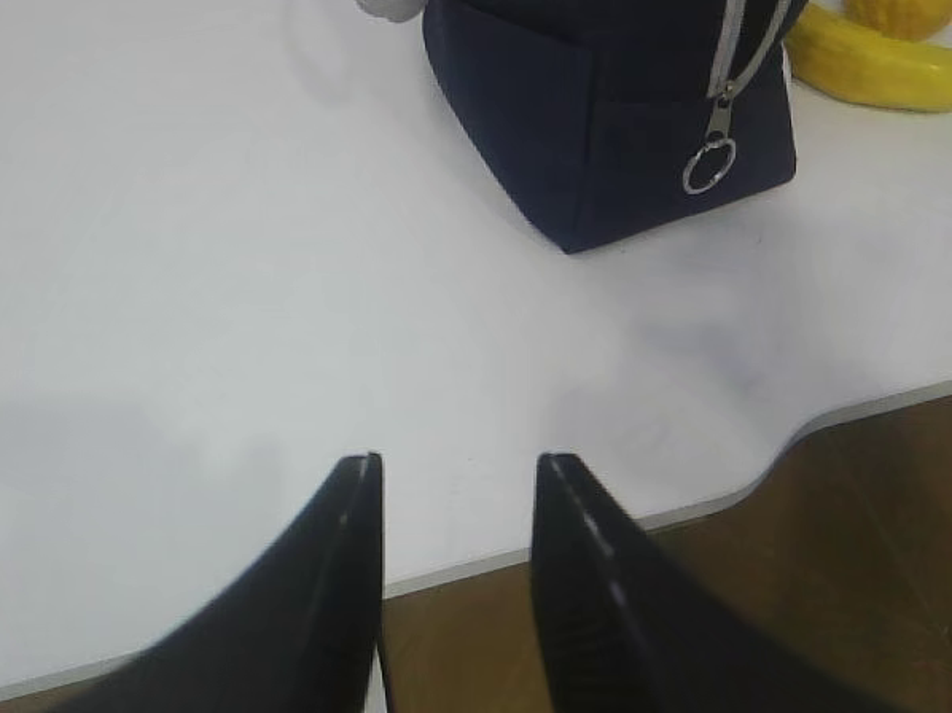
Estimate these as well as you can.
What planar nudge makes the fingers point straight at the banana located at (865, 67)? Answer in a sentence.
Answer:
To face the banana located at (865, 67) head-on, the hand should translate 0.234 m right and 0.038 m up.
So how far away from us is the banana located at (865, 67) in this picture? Answer in a sentence.
Answer:
The z-distance from the camera to the banana located at (865, 67) is 0.447 m.
my fingertips and the grey webbing handle located at (398, 5): how far apart? Answer in a sentence.
Answer:
Right now, the grey webbing handle located at (398, 5) is 0.314 m from the gripper tips.
